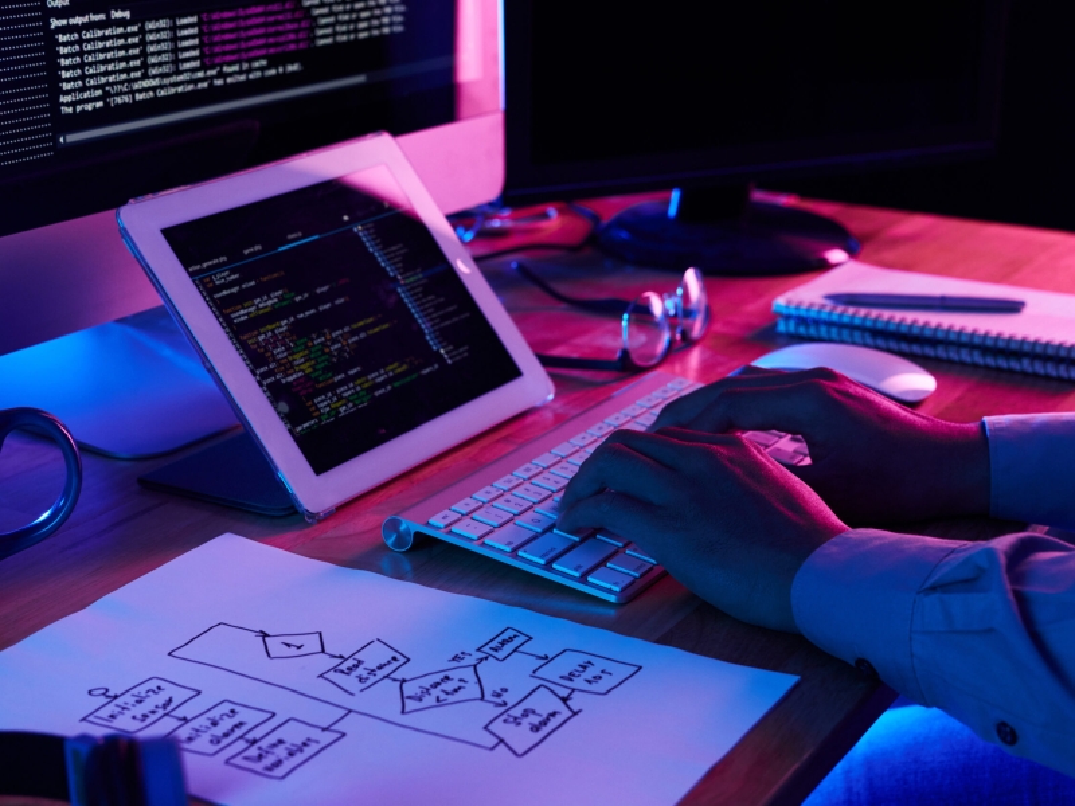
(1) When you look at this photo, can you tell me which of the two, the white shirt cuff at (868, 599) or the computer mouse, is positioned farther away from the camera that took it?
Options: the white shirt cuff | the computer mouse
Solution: the computer mouse
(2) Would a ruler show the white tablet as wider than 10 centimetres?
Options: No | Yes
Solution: Yes
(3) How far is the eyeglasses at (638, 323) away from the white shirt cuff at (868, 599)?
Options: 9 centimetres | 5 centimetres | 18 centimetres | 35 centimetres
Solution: 35 centimetres
